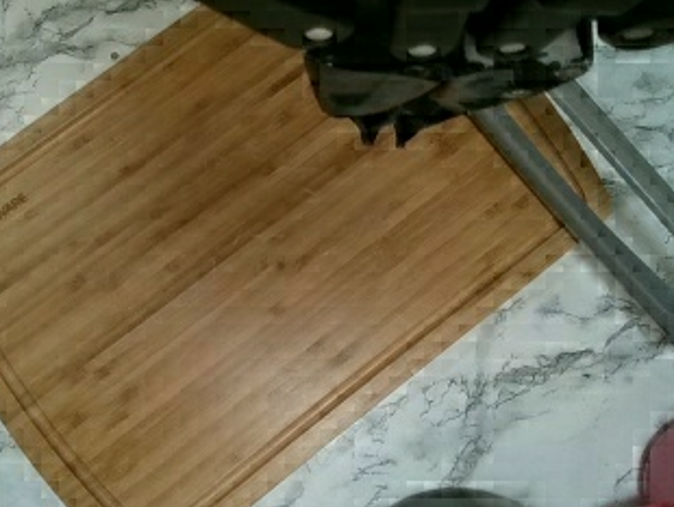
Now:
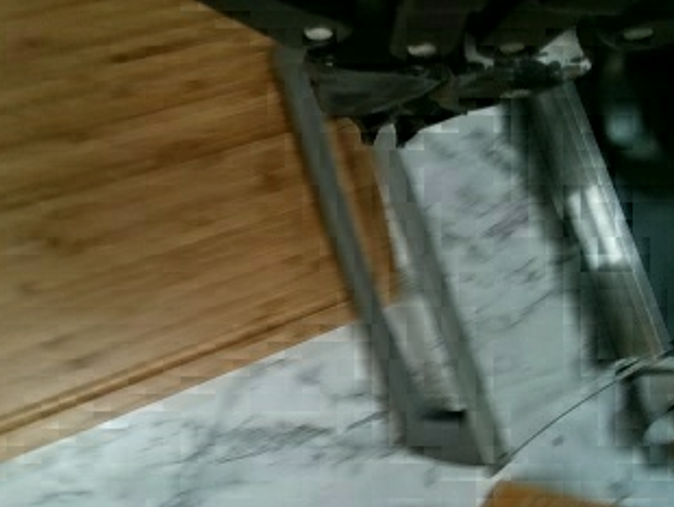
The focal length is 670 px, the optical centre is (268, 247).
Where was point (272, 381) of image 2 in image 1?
[515, 323]
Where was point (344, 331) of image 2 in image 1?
[569, 256]
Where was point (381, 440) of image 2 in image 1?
[644, 344]
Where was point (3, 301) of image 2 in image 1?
[260, 326]
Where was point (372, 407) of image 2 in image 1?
[623, 318]
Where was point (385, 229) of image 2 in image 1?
[577, 146]
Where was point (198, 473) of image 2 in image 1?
[481, 419]
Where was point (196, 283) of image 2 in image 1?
[414, 258]
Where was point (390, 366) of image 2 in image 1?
[629, 273]
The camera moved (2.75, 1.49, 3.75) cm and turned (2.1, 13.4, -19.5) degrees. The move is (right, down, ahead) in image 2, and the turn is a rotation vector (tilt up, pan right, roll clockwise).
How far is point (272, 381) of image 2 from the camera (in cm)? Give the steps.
Same point in image 1: (515, 323)
Lens distortion: small
Corrected for the turn = (515, 323) rotated by (-2.1, -13.4, 19.5) degrees = (311, 392)
Shift in x = 311 - 272 = 39 px
Pixels from centre = 311 - 268 = 43 px
Depth = (focal length × move right - pixels from centre × move ahead) / shift = (670 × 2.75 - 43 × 3.75) / 39 = (1842.5 - 161.25) / 39 = 1681.25 / 39 = 43.1 cm
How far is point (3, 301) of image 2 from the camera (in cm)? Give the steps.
Same point in image 1: (260, 326)
Lens distortion: small
Corrected for the turn = (260, 326) rotated by (-2.1, -13.4, 19.5) degrees = (71, 319)
Shift in x = 71 - 3 = 68 px
Pixels from centre = 71 - 268 = -197 px
Depth = (focal length × move right - pixels from centre × move ahead) / shift = (670 × 2.75 - (-197) × 3.75) / 68 = (1842.5 - (-738.75)) / 68 = 2581.25 / 68 = 38.0 cm
